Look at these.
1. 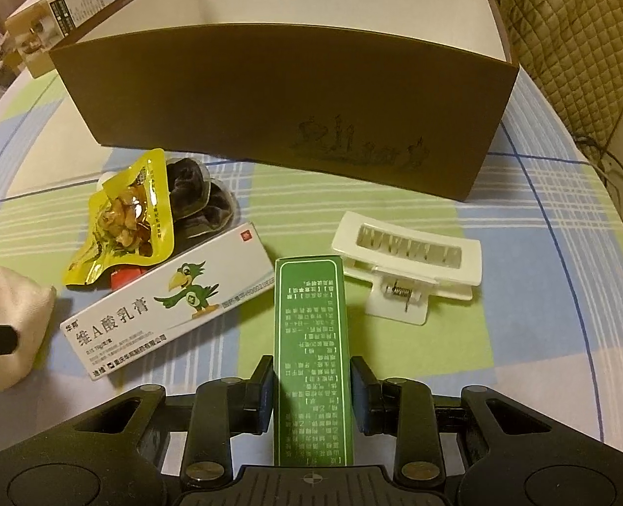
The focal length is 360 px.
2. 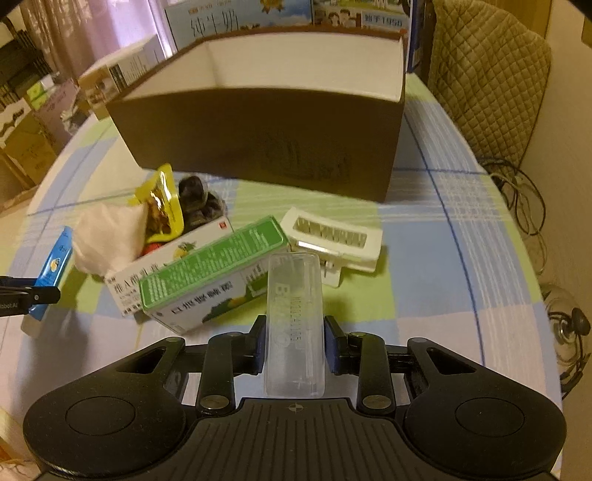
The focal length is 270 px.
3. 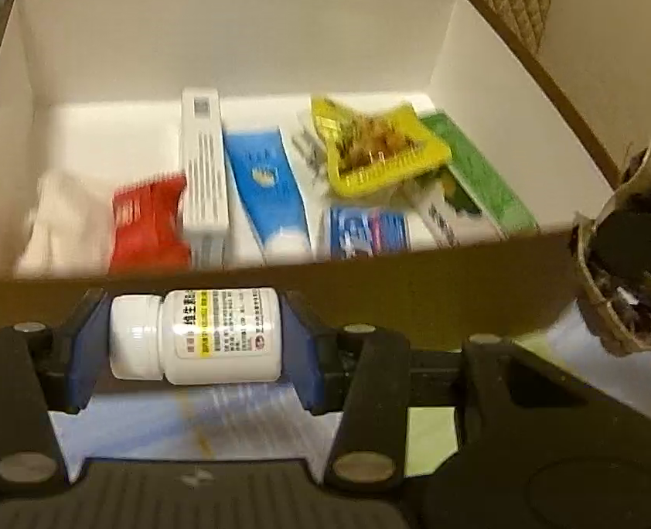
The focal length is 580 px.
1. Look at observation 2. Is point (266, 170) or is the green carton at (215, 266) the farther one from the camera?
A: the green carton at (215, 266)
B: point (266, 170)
B
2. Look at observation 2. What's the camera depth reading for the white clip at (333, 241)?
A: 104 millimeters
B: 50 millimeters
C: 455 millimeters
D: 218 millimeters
D
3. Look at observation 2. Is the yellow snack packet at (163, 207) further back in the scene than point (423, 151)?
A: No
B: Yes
A
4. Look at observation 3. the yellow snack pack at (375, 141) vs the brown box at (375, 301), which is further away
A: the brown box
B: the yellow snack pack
B
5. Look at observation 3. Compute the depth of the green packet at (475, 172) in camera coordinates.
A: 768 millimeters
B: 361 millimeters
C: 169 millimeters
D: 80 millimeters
B
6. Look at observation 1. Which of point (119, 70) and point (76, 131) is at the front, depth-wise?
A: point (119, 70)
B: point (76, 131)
A
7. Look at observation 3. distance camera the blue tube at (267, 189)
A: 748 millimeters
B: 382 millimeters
B
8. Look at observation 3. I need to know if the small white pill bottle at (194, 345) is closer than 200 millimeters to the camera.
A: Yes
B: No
A
